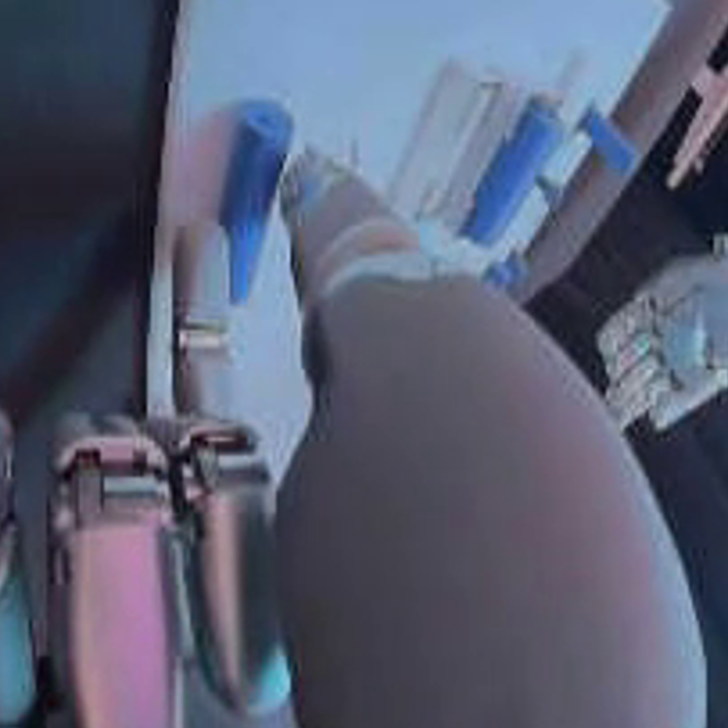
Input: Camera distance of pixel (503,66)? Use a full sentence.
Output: Pixel (503,66) has a depth from the camera of 19.7 cm.
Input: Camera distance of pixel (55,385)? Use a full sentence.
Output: Pixel (55,385) has a depth from the camera of 13.4 cm.
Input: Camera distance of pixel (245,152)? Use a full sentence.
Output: Pixel (245,152) has a depth from the camera of 11.5 cm.
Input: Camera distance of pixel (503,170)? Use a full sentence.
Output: Pixel (503,170) has a depth from the camera of 21.0 cm.
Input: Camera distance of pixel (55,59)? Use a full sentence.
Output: Pixel (55,59) has a depth from the camera of 7.7 cm.
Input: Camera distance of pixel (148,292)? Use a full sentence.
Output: Pixel (148,292) has a depth from the camera of 14.0 cm.
